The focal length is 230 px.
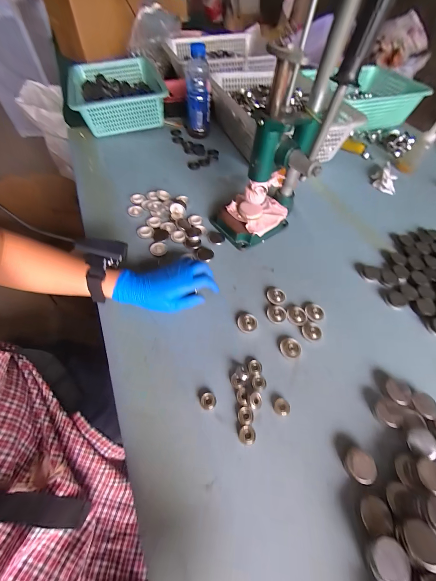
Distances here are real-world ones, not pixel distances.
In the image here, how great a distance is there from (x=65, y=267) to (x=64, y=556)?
15.50 inches

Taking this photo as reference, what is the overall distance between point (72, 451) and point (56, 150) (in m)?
1.648

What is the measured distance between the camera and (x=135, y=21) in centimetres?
116.3

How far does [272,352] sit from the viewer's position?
0.369 metres

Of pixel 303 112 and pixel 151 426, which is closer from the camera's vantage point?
pixel 151 426

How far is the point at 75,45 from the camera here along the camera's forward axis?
1276 millimetres

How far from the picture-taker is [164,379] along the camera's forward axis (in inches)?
13.24

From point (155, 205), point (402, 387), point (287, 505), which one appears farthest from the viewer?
point (155, 205)

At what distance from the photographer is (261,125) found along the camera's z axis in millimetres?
359

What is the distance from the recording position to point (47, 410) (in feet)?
1.157

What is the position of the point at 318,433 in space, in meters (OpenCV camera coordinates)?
(0.134, 0.191, 0.313)

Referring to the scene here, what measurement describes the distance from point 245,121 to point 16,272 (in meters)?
0.622

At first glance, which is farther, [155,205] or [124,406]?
[155,205]

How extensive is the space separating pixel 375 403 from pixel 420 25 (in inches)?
92.27

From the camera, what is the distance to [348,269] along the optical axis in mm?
479

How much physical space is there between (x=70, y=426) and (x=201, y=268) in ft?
1.036

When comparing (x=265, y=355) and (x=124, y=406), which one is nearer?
(x=124, y=406)

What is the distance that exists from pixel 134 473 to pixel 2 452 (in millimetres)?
173

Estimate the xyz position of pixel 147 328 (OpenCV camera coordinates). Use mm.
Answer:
(-113, 62, 375)

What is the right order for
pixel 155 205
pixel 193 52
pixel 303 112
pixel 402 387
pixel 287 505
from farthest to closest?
pixel 193 52, pixel 155 205, pixel 303 112, pixel 402 387, pixel 287 505

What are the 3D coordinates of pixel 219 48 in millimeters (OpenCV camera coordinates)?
(5, -1127, 1089)

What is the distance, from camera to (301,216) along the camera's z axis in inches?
21.29

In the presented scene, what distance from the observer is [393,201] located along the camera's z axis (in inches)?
25.59
